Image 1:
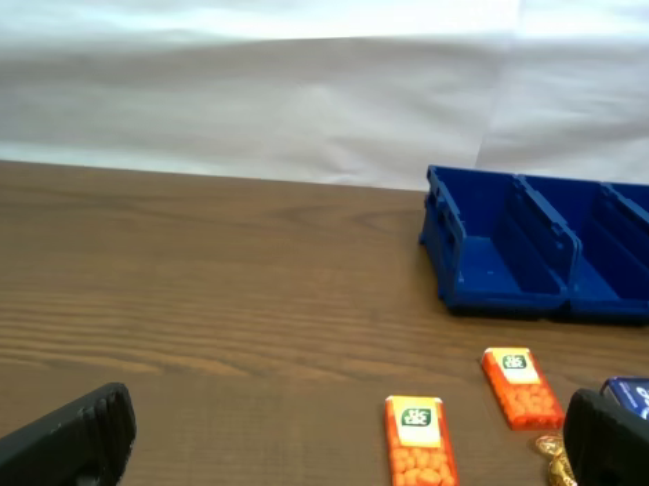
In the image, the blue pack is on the right.
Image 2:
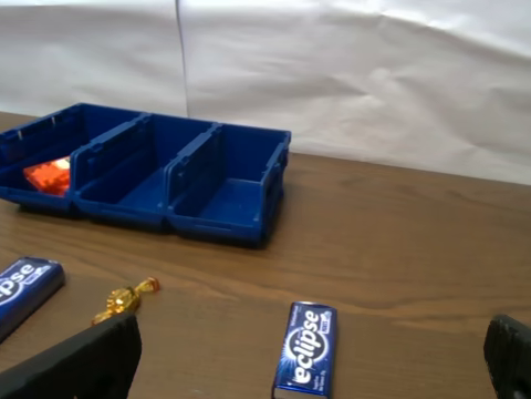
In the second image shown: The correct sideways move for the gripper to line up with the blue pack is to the left.
